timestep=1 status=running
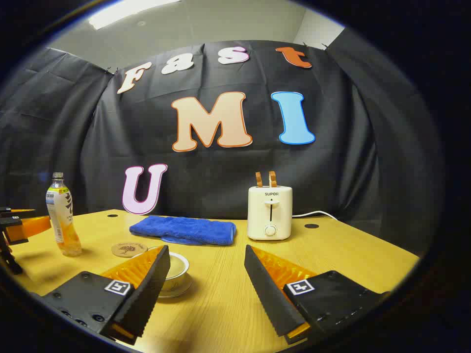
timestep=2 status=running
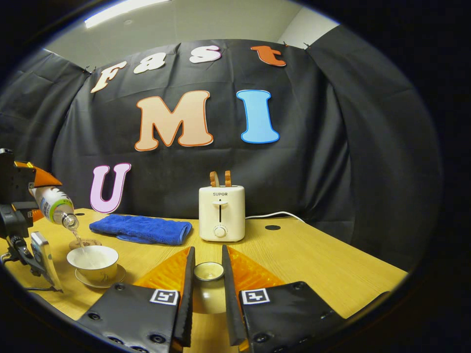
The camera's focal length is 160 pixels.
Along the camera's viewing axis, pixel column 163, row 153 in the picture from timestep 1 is 72.9 cm out.
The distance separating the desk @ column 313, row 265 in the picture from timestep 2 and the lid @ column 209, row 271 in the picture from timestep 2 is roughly 26.0 cm.
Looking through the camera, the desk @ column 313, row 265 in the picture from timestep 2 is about 24.5 cm away.
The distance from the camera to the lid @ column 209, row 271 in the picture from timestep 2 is 10.3 cm.
